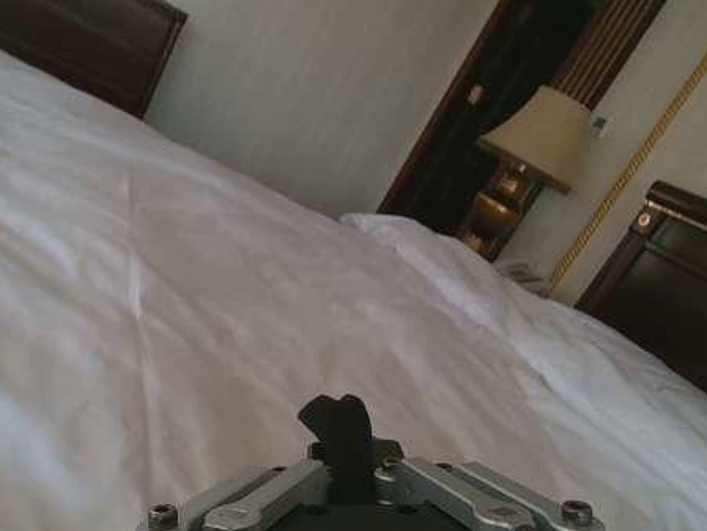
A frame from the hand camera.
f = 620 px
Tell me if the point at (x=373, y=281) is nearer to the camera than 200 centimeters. yes
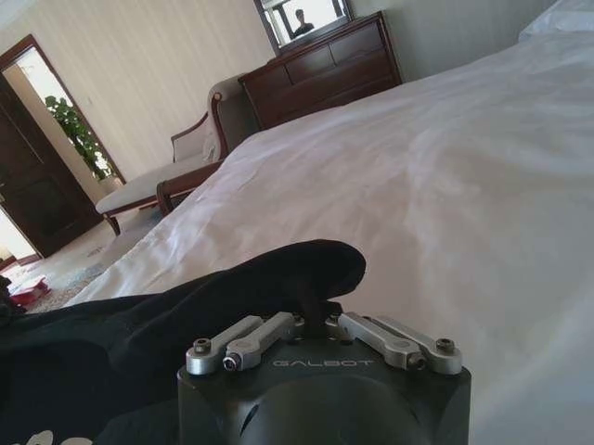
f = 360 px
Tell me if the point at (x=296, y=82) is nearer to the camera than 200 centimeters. no
